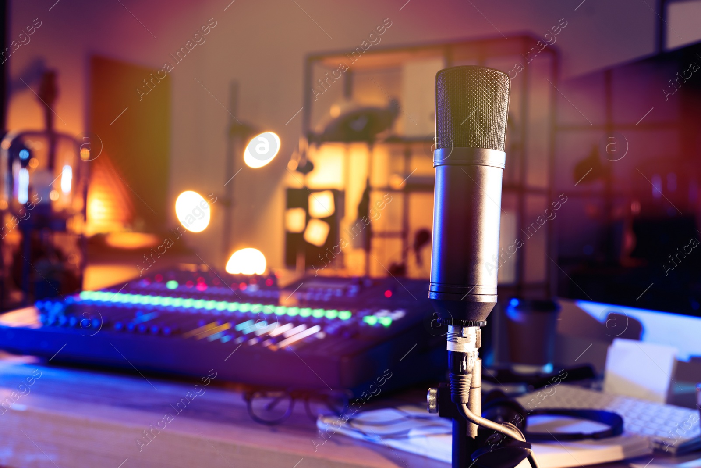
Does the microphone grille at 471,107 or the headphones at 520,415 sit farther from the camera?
That's the headphones.
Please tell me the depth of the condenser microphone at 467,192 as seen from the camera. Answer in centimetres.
Close to 69.5 centimeters.
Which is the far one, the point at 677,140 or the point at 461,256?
the point at 677,140
